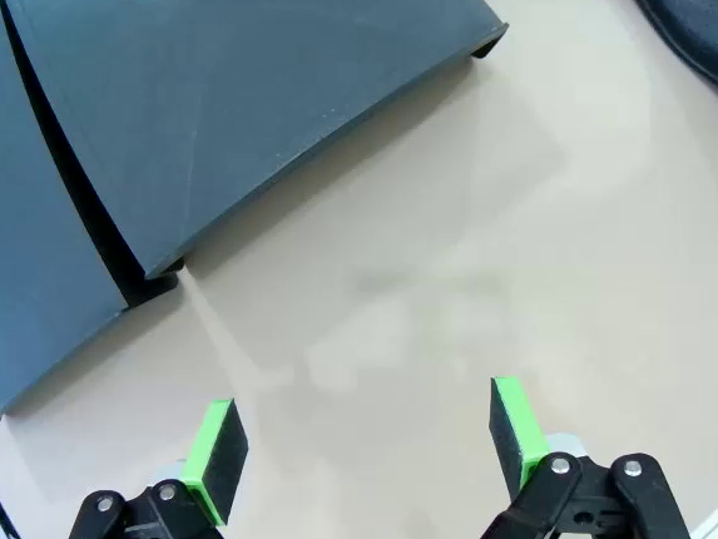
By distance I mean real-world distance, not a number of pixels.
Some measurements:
distance point (x=396, y=439) to point (x=483, y=202): 0.139m
depth of point (x=139, y=43): 0.192m
depth to point (x=622, y=226): 0.229m
point (x=139, y=43) / point (x=622, y=226) distance: 0.279m
camera range to point (x=277, y=245): 0.259m
